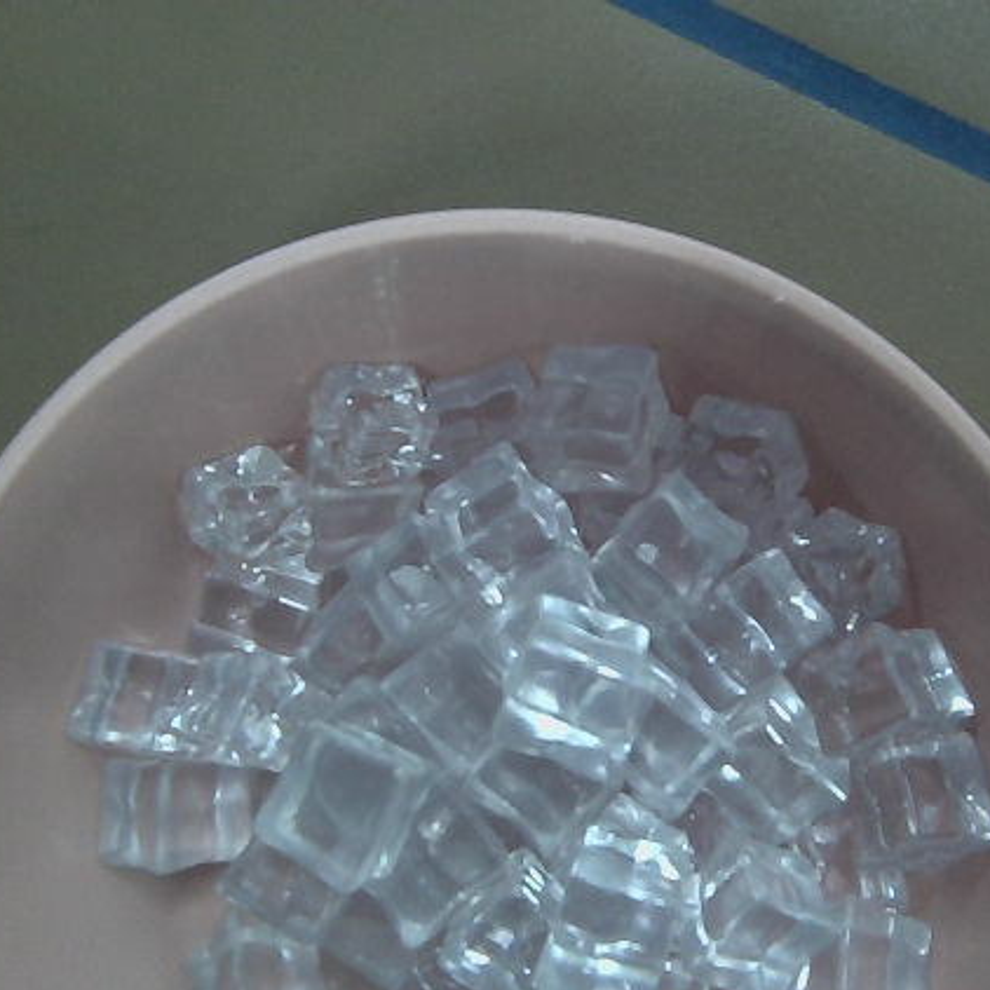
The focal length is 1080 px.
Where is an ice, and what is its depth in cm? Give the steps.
Position in the image: (170, 815)
Edge pixels: (174, 872), (182, 762)
Span in the image = sqrt((182 - 174)**2 + (872 - 762)**2) = 110 px
True span ~ 2.3 cm
Depth = focal length * true span / span in the image = 1080 * 2.3 / 110 = 22.6 cm
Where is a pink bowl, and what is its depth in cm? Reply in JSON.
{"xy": [45, 955], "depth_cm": 20.4}
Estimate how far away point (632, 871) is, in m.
0.215
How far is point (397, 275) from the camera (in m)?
0.177
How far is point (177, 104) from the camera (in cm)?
25.9
